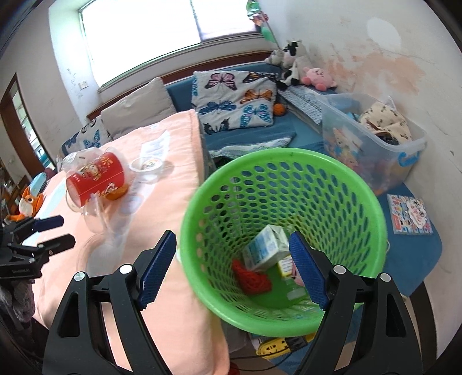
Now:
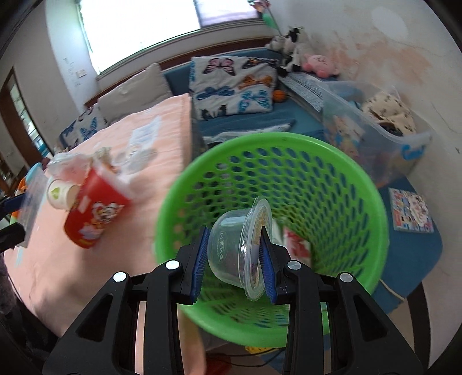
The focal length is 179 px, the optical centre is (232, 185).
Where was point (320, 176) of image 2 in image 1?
[324, 186]
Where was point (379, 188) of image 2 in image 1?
[377, 195]
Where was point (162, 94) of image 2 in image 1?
[165, 108]
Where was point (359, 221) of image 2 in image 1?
[360, 224]
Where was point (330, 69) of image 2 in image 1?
[327, 82]
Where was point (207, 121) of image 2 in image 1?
[210, 135]
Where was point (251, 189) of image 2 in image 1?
[261, 200]
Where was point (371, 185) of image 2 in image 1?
[370, 193]
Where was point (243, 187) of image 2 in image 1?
[254, 199]
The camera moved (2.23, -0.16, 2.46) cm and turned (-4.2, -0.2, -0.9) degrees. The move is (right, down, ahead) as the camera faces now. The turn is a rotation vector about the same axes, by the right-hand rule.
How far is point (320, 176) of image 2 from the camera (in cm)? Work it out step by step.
Same point in image 1: (324, 186)
Lens distortion: too large to triangulate
Depth by eye ≈ 25.3 cm
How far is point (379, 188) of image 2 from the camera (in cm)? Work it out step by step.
Same point in image 1: (377, 195)
Lens distortion: too large to triangulate
Depth by eye ≈ 46.4 cm
